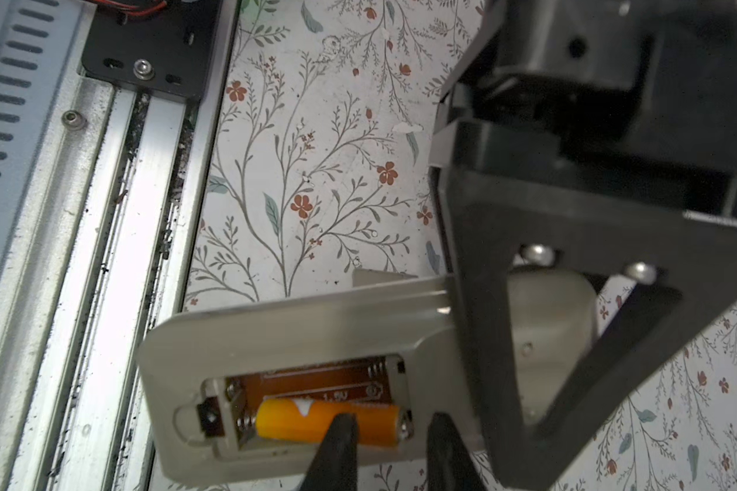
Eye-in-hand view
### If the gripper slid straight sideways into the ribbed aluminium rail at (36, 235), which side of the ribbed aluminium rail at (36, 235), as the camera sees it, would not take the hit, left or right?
left

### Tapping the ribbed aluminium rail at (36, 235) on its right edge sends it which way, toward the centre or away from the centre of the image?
away from the centre

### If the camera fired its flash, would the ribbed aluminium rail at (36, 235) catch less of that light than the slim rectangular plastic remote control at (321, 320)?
yes

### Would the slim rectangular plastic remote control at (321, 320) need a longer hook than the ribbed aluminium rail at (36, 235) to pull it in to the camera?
no

